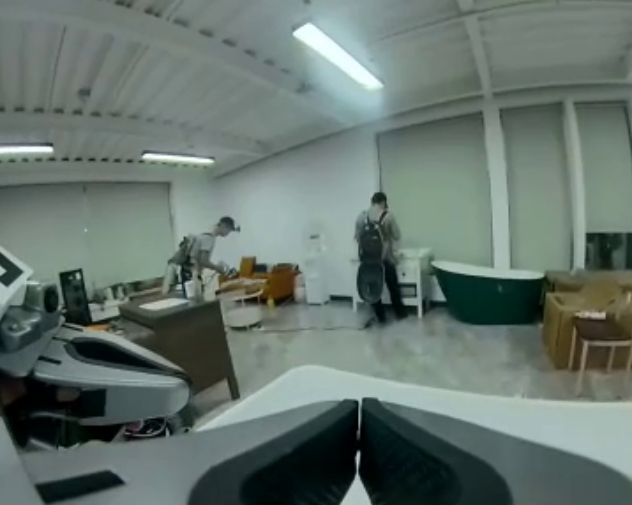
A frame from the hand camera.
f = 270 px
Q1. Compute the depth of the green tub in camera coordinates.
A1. 2.30 m

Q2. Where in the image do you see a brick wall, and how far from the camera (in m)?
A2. not found

